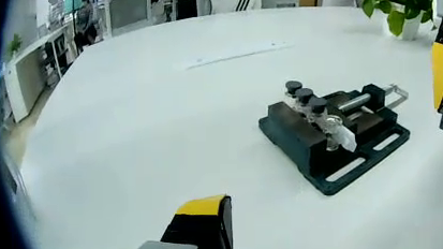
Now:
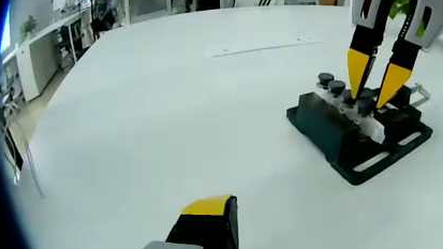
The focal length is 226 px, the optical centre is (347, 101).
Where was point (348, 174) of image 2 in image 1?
[321, 184]
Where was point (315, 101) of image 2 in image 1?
[284, 111]
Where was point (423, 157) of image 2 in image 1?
[401, 161]
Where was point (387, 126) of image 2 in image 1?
[360, 132]
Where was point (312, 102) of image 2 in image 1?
[281, 112]
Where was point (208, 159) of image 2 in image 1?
[183, 175]
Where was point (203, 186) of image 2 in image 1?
[179, 203]
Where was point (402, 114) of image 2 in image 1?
[377, 117]
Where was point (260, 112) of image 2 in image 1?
[233, 123]
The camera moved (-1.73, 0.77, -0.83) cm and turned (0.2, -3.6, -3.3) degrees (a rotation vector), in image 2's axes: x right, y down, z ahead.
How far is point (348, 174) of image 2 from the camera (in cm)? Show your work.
In image 1: (321, 184)
Lens distortion: too large to triangulate
Depth ≈ 21.5 cm
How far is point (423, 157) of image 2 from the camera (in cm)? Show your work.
In image 1: (401, 161)
Lens distortion: too large to triangulate
Depth ≈ 26.1 cm
